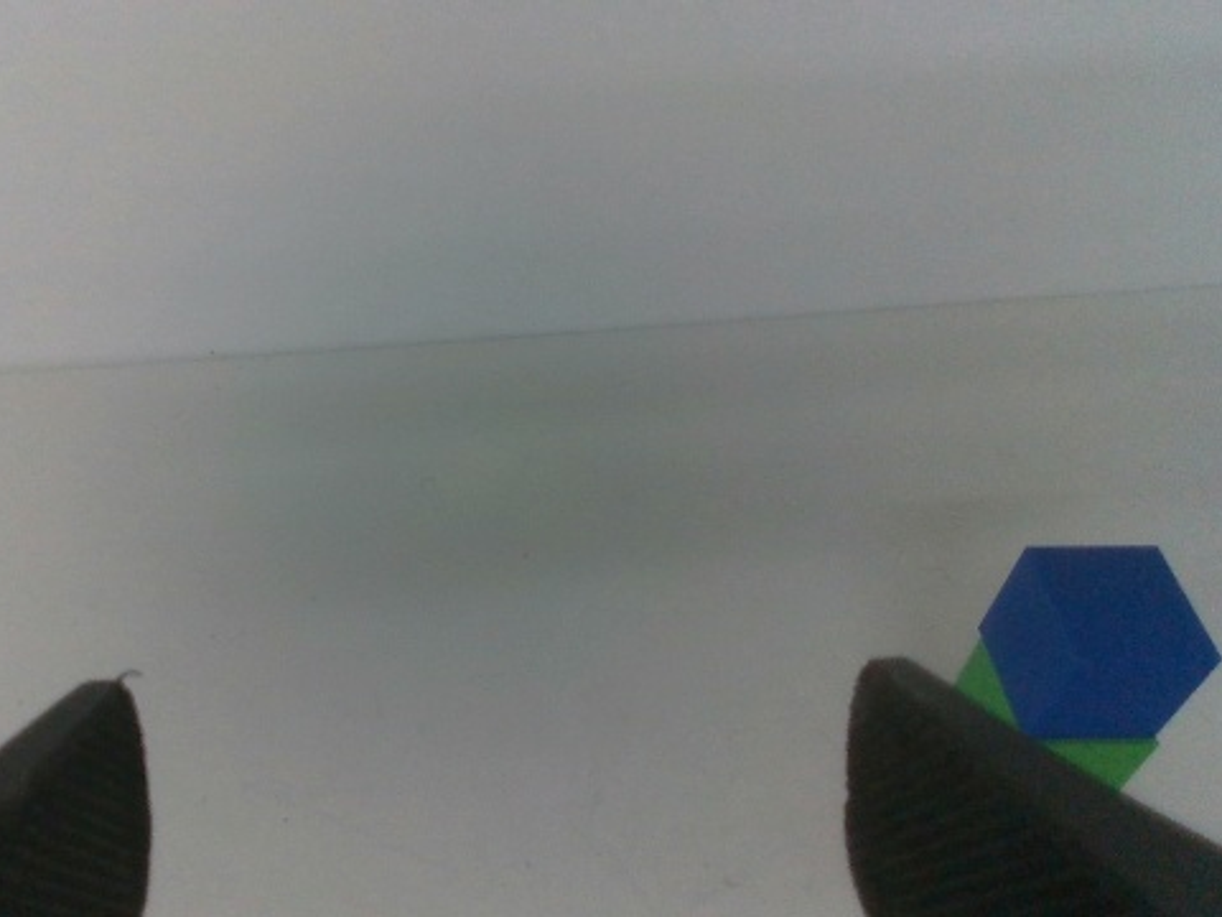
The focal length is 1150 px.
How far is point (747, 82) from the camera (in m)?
0.608
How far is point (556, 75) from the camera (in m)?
0.592
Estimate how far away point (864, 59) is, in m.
0.608
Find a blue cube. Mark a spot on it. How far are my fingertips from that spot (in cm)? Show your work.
Where the fingertips would meet: pixel (495, 759), depth ≈ 11.9 cm
Blue cube: pixel (1095, 635), depth ≈ 39.2 cm
Forward = object depth − fingertip depth = 39.2 − 11.9 = 27.3 cm
Right of the fingertips ≈ 21.2 cm
Down from the fingertips ≈ 2.9 cm
Straight-line distance = √(forward² + right² + down²) = √(27.3² + 21.2² + 2.9²) = 34.7 cm
